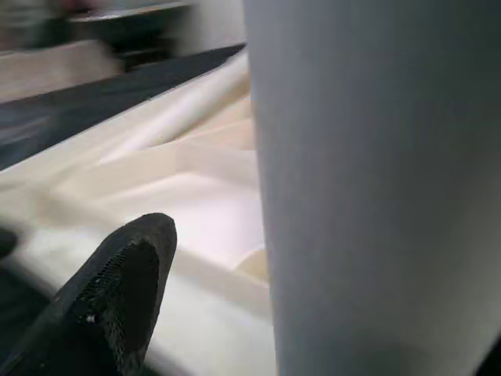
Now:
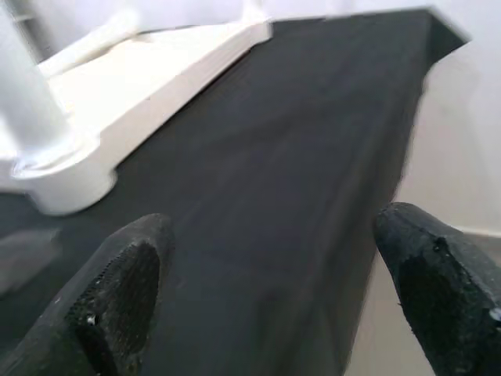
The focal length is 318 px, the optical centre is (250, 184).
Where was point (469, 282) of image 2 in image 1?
on the gripper
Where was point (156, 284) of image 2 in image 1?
on the gripper
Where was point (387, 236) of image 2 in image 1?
on the gripper
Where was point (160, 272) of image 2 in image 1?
on the gripper
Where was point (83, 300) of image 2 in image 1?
on the gripper
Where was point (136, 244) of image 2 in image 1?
on the gripper
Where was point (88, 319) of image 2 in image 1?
on the gripper
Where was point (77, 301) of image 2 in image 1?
on the gripper
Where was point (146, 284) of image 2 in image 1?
on the gripper
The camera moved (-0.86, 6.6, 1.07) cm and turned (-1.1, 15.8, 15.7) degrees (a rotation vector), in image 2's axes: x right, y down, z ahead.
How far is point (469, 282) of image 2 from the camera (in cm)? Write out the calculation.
In image 1: it moves with the camera, so can't triangulate
Estimated depth ~ 6.2 cm
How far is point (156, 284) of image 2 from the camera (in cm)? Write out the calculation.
In image 1: it moves with the camera, so can't triangulate
Estimated depth ~ 8.3 cm
